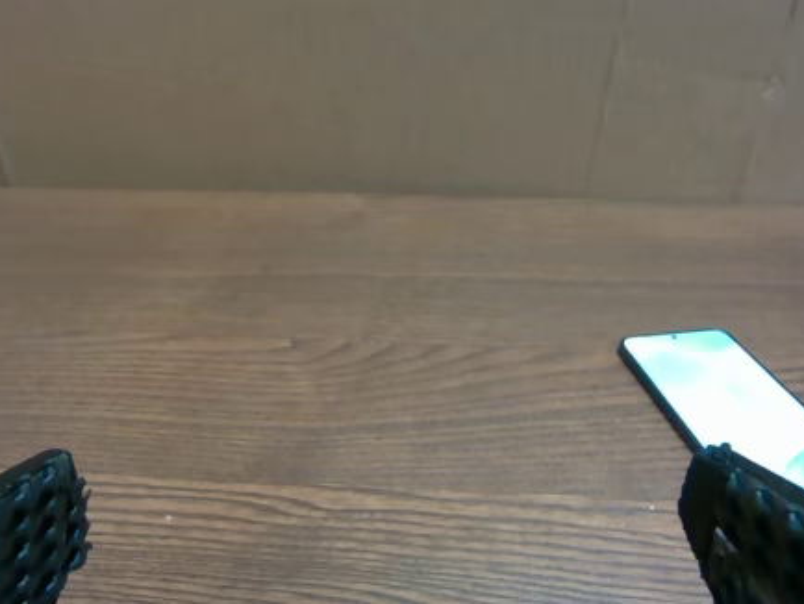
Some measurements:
The horizontal offset in the image from the tool tip to the phone is 19.9 cm right.
The remaining forward travel before the fingers are even with the phone is 20.7 cm.
